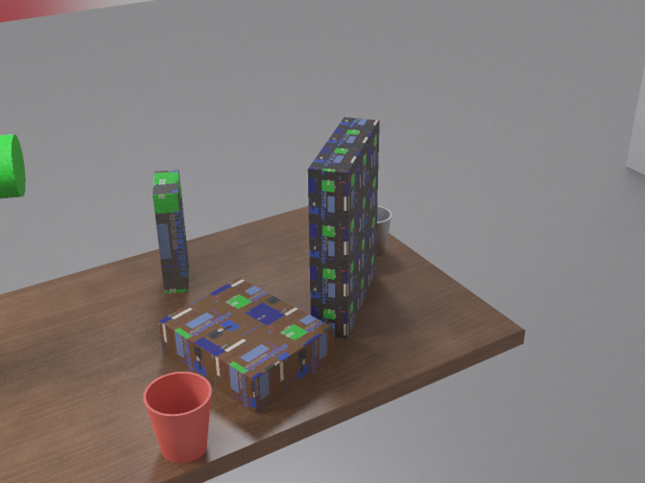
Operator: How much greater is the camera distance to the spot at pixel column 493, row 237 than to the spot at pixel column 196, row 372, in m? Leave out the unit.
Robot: 1.67
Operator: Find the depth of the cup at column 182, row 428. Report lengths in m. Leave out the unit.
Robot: 1.03
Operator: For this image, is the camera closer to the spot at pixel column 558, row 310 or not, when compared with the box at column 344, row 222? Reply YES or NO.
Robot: NO.
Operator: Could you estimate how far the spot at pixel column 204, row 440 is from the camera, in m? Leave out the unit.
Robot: 1.07
